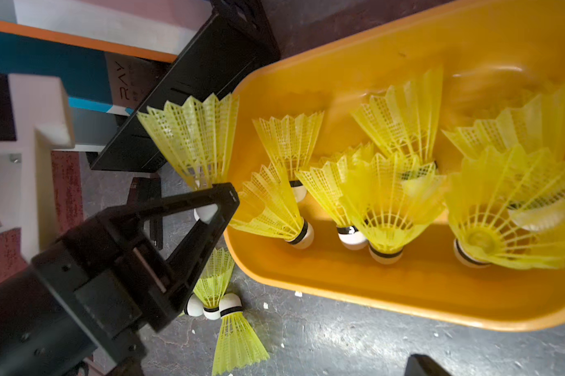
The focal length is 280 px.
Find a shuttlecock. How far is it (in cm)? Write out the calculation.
Location: (288, 135)
Endpoints: (288, 116), (298, 201)
Size in pixels = sqrt((298 - 288)^2 + (201 - 116)^2) = 86 px
True size: about 7.6 cm
Distance = focal length * true size / size in pixels = 280 * 7.6 / 86 = 24.7 cm
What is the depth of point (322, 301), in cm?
27.9
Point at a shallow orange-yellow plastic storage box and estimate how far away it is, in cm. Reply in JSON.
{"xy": [514, 38], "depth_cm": 15.7}
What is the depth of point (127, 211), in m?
0.142
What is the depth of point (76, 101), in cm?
26.4
